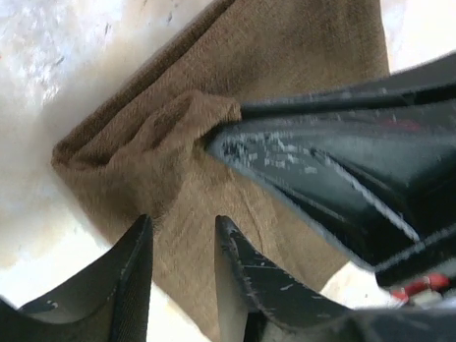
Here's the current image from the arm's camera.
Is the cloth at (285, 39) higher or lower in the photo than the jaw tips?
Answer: The cloth at (285, 39) is higher in the photo.
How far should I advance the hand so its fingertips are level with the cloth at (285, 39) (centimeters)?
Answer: 8.4 centimeters forward.
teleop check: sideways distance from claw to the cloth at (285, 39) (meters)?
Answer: Maybe 0.045 meters right.
